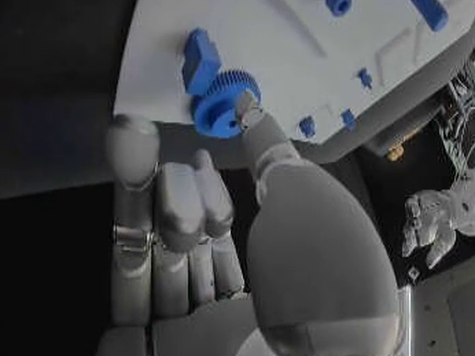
With fake shallow focus locked on the nearest part of the scene, which of the blue gear or the small blue block at [202, 65] would look crisper? The small blue block
With two side-by-side cameras at this spot, which would have the bigger pixel offset between views: the blue gear or the small blue block at [202, 65]? The small blue block
